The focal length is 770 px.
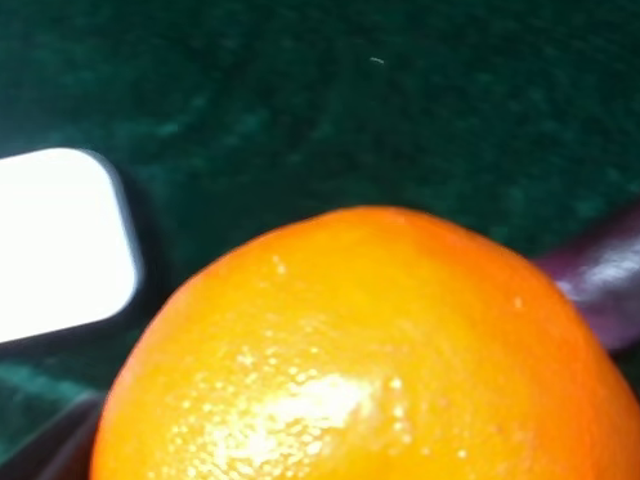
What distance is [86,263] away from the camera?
27.0 cm

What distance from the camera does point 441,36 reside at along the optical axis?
0.877 ft

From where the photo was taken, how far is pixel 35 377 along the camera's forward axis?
303mm

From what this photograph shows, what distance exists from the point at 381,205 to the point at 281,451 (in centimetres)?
20.6

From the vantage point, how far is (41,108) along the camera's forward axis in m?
0.283

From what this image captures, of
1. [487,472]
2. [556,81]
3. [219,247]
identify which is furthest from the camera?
[219,247]

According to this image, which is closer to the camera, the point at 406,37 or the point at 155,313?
the point at 406,37

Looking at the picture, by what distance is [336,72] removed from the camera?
0.272 m

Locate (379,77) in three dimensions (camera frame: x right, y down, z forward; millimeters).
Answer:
(21, -57, 272)

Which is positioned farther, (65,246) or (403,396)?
(65,246)

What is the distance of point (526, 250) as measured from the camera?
10.95 inches

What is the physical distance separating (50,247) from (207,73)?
8.1 centimetres

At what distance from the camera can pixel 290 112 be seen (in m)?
0.276

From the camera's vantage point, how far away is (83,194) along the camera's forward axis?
0.873 feet

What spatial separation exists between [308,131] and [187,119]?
0.044 meters

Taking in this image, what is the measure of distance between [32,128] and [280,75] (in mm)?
92

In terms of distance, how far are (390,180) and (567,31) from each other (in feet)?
0.255

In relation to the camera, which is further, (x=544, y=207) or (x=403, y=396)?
(x=544, y=207)

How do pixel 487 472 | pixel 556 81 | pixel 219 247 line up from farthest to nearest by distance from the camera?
pixel 219 247
pixel 556 81
pixel 487 472

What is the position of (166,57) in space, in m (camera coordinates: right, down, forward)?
(-0.054, -0.064, 0.276)

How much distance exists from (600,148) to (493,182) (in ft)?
0.124

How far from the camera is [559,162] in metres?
0.272

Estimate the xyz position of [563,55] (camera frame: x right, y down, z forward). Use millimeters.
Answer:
(83, -63, 265)
